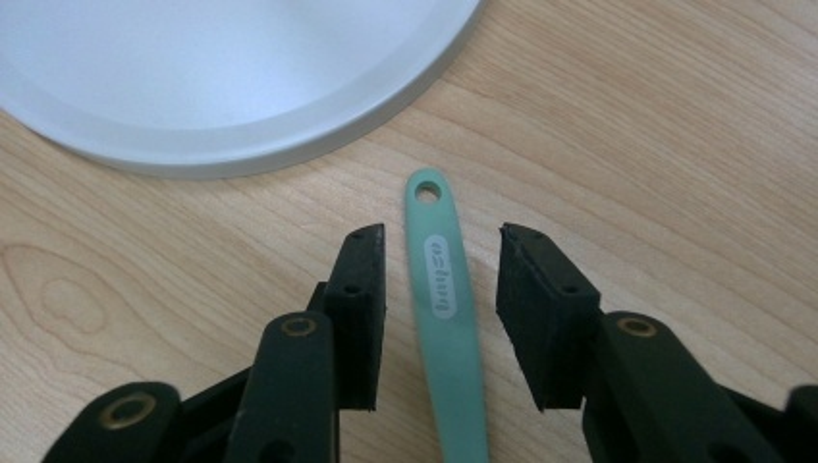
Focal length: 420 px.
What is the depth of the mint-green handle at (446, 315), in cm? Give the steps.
Physical size ~ 1.6 cm
Endpoints: (417, 320), (473, 312)
Size in the image = sqrt((473 - 417)**2 + (320 - 312)**2) = 57 px
Distance = focal length * physical size / size in the image = 420 * 1.6 / 57 = 11.8 cm
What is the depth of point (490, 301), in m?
0.130
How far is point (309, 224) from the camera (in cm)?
13.6
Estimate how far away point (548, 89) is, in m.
0.144
